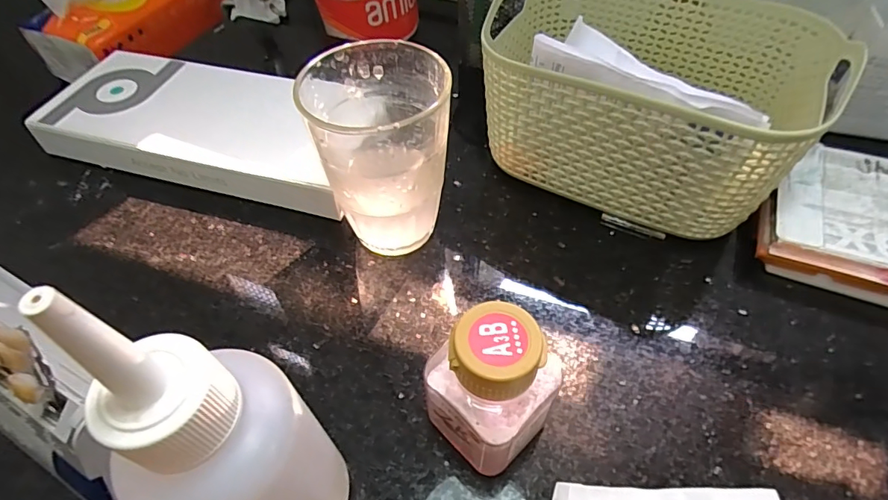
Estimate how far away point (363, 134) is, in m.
0.216
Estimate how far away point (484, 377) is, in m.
0.166
